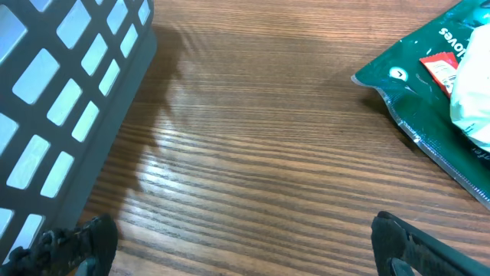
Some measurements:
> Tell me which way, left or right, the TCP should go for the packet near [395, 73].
right
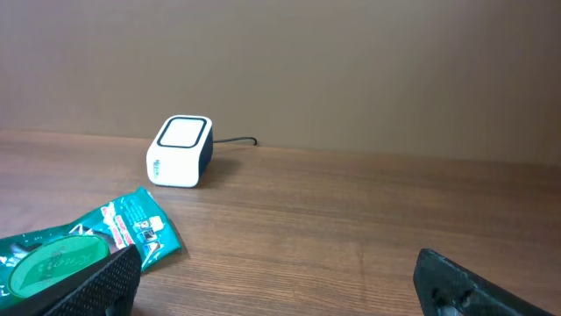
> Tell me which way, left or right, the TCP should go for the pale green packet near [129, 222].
left
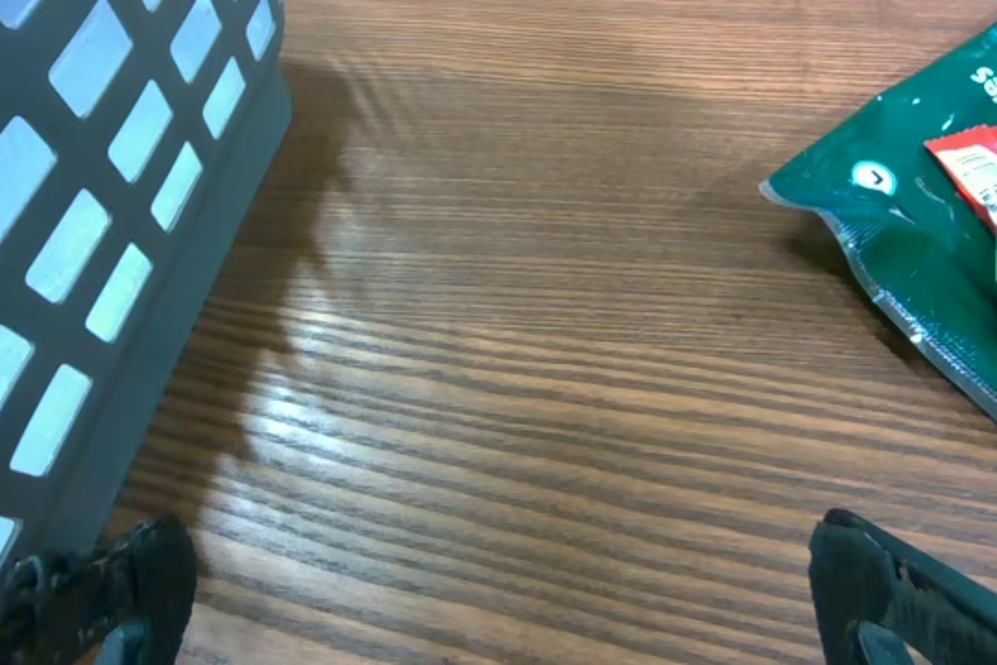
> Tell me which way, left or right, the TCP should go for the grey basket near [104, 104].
left
